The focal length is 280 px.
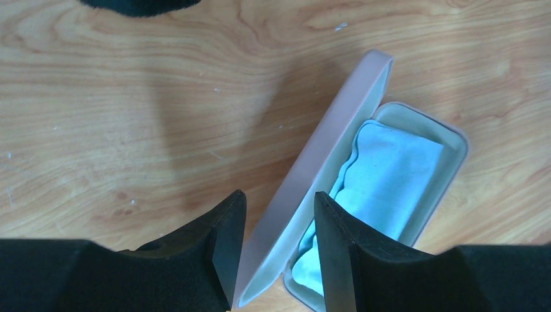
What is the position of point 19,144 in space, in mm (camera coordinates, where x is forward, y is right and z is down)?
(144, -136, -7)

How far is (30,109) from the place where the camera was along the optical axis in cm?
14.2

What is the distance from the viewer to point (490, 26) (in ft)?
0.790

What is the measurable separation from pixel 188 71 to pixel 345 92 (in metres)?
0.092

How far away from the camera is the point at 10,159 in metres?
0.144

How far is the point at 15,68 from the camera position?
0.448 feet

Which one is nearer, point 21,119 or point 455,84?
point 21,119

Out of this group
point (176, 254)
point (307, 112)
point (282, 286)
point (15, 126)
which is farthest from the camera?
point (282, 286)

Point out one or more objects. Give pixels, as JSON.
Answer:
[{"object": "raised lid", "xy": [341, 145]}]

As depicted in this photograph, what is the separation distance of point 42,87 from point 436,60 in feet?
0.882

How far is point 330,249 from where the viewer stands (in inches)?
3.93

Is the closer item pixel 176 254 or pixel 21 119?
pixel 176 254

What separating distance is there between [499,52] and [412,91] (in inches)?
4.12

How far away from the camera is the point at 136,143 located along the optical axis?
0.163m

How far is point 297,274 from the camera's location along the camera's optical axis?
0.673 feet

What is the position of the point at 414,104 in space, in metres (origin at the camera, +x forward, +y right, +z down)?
(0.230, 0.110, -0.044)

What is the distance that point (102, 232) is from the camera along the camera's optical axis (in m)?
0.168

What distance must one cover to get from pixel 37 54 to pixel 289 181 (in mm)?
142
